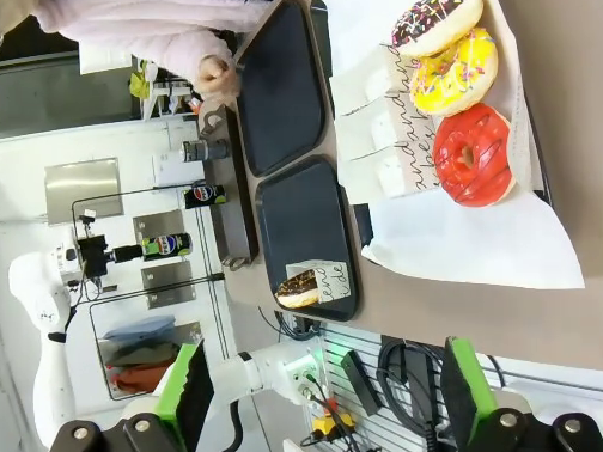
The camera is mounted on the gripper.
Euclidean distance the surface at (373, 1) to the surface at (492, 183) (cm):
27
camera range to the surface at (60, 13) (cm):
64
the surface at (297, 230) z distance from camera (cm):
78
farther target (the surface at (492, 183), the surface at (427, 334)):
surface at (427, 334)
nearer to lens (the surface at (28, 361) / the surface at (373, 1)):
surface at (373, 1)
